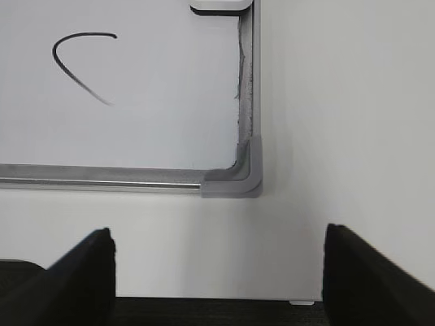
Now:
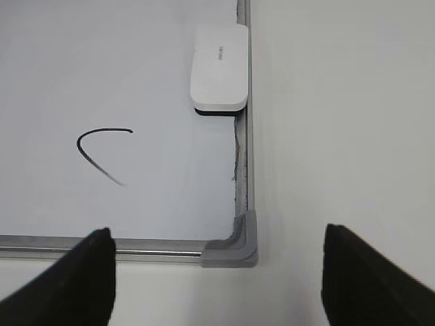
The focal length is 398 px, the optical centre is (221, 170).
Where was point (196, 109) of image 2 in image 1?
[192, 7]
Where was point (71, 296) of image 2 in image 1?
on the gripper
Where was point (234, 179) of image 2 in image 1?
[237, 97]
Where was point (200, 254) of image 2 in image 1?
[199, 185]
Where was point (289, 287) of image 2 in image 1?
[297, 220]
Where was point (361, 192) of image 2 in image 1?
[383, 111]
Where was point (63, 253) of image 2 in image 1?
[47, 184]
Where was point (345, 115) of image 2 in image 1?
[372, 14]
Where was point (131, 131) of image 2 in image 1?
[115, 36]
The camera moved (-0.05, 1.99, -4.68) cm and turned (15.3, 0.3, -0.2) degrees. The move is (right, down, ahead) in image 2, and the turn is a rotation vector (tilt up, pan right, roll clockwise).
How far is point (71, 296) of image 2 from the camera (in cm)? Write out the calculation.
Match in image 1: it moves with the camera, so can't triangulate
Depth by eye: about 8.9 cm
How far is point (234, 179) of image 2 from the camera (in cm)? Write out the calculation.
Match in image 1: (237, 97)
Lens distortion: small
With the camera's turn undone = (237, 97) rotated by (-15.3, -0.3, 0.2) degrees = (235, 204)
Shift in y = 204 - 179 = 25 px
Pixels from centre = 204 - 170 = 34 px
Depth = (focal length * move down - pixels from centre * move ahead) / shift = (398 * 1.99 - 34 * (-4.68)) / 25 = (792.02 - (-159.12)) / 25 = 951.14 / 25 = 38.0 cm
